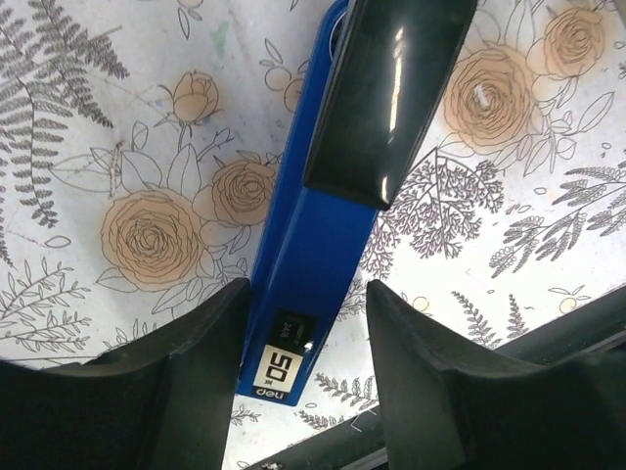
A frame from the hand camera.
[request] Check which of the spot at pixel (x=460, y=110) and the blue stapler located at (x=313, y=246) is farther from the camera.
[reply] Of the spot at pixel (x=460, y=110) and the blue stapler located at (x=313, y=246), the more remote from the camera is the spot at pixel (x=460, y=110).
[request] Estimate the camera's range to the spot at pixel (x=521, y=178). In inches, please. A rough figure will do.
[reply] Looking through the camera, the spot at pixel (x=521, y=178) is about 6 inches away.
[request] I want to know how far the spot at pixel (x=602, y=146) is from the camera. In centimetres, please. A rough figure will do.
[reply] Looking through the camera, the spot at pixel (x=602, y=146) is about 16 centimetres away.
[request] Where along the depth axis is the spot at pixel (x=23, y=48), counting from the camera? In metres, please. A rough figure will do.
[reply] The distance from the camera to the spot at pixel (x=23, y=48) is 0.13 metres.
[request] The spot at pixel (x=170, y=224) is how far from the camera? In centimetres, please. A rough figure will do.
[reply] Along the camera's viewing axis, the spot at pixel (x=170, y=224) is 15 centimetres out.
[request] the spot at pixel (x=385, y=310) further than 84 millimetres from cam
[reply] Yep.
